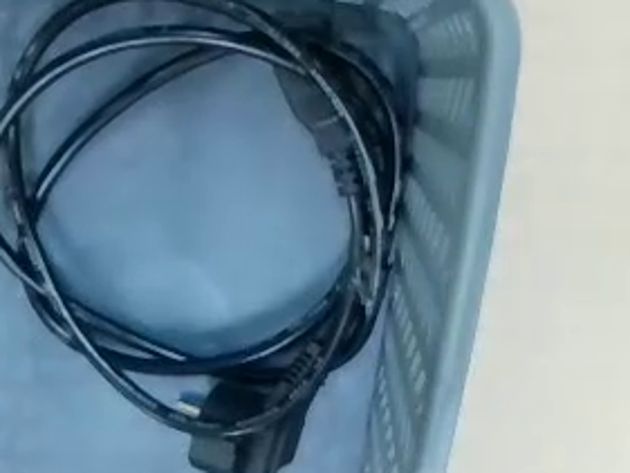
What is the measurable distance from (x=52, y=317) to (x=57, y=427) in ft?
0.175

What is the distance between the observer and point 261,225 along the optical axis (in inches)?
11.93

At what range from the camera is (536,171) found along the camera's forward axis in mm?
296

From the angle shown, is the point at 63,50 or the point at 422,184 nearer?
the point at 422,184

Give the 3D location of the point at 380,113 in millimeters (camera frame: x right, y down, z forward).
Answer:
(23, -42, 278)

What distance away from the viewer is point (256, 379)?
1.024ft

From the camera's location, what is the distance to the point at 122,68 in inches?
11.47

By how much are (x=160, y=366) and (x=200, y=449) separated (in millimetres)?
37

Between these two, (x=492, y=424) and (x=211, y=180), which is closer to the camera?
(x=211, y=180)

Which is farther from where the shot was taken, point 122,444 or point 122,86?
point 122,444

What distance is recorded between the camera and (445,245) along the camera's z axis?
199 millimetres

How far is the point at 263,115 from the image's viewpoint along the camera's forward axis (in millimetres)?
293

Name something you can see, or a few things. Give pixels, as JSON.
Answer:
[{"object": "cable", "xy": [241, 444]}]

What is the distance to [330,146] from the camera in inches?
11.43

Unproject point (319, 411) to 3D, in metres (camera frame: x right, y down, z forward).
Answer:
(0.002, 0.070, 0.321)

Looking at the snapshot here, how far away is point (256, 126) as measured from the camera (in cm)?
29.4

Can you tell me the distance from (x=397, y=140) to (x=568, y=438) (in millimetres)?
143

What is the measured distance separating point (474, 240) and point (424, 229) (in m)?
0.057
